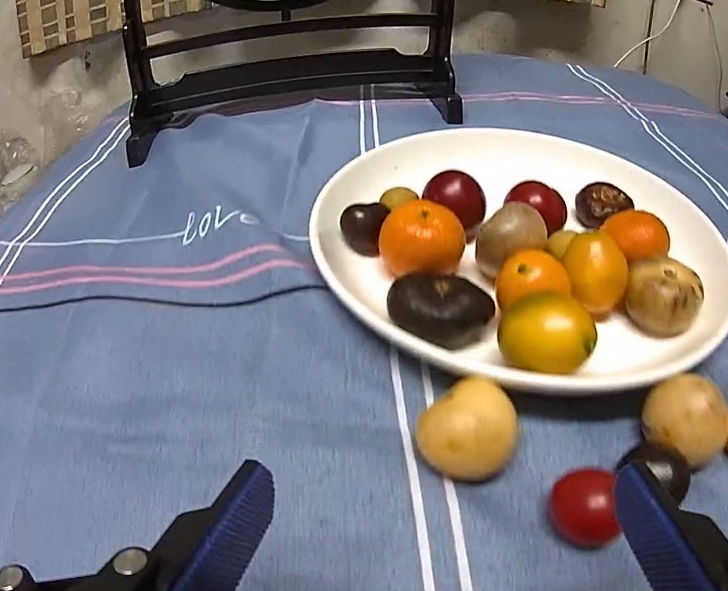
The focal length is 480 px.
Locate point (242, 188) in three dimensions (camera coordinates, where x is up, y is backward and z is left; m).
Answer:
(0.084, -0.362, 0.097)

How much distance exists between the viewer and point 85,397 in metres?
0.217

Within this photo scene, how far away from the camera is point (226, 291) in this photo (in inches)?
10.77

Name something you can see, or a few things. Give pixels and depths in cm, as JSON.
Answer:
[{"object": "table", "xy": [92, 385], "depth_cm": 22.2}]

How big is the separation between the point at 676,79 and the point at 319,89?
1.092m

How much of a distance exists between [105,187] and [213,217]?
0.172m

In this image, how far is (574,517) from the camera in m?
0.140

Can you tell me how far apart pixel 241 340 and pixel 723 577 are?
0.228 m

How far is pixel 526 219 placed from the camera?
23.1cm

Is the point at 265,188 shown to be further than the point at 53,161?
No

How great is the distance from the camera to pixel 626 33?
0.983m

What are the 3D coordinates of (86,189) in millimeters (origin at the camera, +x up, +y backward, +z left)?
(104, -397, 269)

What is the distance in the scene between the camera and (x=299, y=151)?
403 millimetres

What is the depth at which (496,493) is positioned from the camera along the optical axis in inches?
6.78

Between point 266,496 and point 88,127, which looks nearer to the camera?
point 266,496

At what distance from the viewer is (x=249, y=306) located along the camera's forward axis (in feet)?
0.860

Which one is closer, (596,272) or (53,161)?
(596,272)

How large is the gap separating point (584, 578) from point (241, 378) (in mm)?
173
